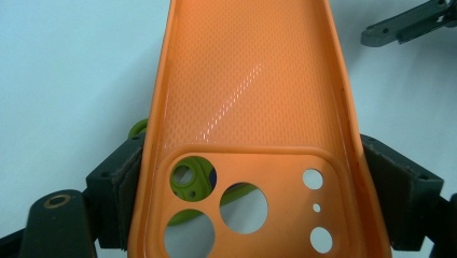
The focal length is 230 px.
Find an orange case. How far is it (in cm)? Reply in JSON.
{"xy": [252, 111], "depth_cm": 8.6}
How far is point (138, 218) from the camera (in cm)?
6.5
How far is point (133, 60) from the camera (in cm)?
19.7
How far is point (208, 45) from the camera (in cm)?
9.9
